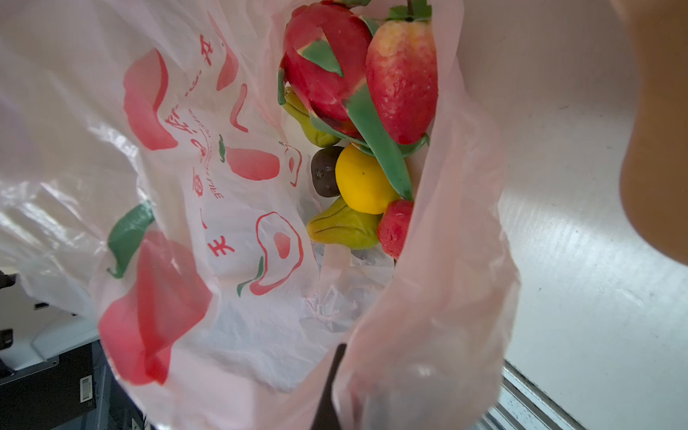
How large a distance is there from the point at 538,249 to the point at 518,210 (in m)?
0.03

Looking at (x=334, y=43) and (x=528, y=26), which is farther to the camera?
(x=334, y=43)

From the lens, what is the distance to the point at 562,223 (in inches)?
6.46

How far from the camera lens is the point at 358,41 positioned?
20.4 centimetres

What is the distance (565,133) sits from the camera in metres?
0.15

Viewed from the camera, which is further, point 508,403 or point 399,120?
point 508,403

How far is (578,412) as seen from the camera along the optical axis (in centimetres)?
18.5

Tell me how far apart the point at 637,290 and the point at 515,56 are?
14.5cm

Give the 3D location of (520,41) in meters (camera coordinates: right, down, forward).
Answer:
(0.109, -0.101, 0.158)

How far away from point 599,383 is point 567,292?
5.7cm

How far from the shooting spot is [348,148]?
0.26m

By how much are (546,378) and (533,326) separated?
3.9cm

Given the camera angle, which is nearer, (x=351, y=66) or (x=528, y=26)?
(x=528, y=26)

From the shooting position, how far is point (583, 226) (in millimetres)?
156

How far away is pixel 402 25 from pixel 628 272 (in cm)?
19.0

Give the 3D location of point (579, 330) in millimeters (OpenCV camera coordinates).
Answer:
(154, 71, 171)

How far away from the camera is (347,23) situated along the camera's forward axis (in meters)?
0.21

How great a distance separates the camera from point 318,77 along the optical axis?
0.21 meters

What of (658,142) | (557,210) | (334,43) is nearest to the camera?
(658,142)

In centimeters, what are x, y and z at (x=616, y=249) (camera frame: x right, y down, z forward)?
(15.4, 1.8, 14.6)

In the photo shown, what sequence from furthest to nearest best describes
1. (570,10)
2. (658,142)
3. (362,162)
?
1. (362,162)
2. (570,10)
3. (658,142)

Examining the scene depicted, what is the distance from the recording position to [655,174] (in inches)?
3.53

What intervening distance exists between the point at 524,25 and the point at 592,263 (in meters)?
0.14
